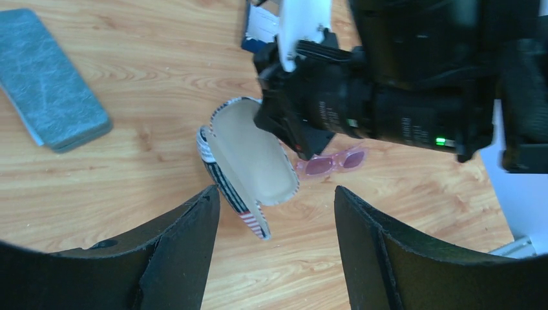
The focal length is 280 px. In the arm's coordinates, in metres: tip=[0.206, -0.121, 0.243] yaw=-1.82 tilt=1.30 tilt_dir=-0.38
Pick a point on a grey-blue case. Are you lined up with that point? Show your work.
Grey-blue case: pixel (63, 114)
Going straight down, the gripper lands at: (195, 235)
Error right in the picture ≈ -0.160 m
Error up in the picture ≈ 0.112 m
Picture right, in the arm's axes = (cos(yaw), sin(yaw)) = (cos(-1.82), sin(-1.82)) = (-0.247, -0.969)
Picture up, in the arm's axes = (-sin(yaw), cos(yaw)) = (0.969, -0.247)
Move = error right * picture right + error up * picture up = -0.160 * (-0.247, -0.969) + 0.112 * (0.969, -0.247) = (0.148, 0.127) m
Target = tip + move = (0.206, -0.121) + (0.148, 0.127) = (0.354, 0.006) m
Distance to move = sqrt(0.148^2 + 0.127^2) = 0.195 m
Lined up (within 0.02 m)? 0.195 >= 0.02, so no
